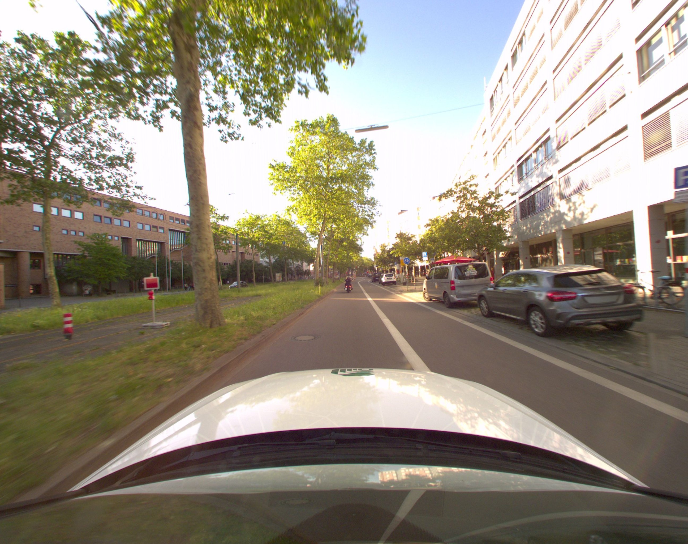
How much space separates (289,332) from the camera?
7.09 meters

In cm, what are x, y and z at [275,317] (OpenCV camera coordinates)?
(-234, 150, 825)

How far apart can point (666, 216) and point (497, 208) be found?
9.42m

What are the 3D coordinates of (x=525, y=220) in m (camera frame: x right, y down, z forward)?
(15.01, -4.22, 21.86)

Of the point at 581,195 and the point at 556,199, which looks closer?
the point at 581,195

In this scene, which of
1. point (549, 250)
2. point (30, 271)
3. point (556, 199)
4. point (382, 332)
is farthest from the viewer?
point (30, 271)

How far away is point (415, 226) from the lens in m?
79.3

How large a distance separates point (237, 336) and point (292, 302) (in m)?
7.29

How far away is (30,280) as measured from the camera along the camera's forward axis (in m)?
42.8

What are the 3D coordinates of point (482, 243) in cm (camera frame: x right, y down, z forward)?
(1004, -197, 1939)

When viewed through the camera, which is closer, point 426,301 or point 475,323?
point 475,323

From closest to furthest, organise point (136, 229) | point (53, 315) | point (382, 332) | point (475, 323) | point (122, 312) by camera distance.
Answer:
point (382, 332) < point (475, 323) < point (53, 315) < point (122, 312) < point (136, 229)

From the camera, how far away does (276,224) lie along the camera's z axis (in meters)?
50.2

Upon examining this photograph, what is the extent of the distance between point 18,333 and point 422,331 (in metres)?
14.5

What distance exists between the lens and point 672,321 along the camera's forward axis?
6135 mm

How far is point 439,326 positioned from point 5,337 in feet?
48.1

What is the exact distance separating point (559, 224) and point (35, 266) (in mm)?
75530

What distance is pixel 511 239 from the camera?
20194mm

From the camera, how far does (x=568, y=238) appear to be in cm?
1664

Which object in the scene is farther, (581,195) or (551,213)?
(551,213)

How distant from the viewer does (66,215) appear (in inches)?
1877

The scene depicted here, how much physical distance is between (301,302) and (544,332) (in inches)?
375

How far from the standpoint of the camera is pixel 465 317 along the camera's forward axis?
890 cm
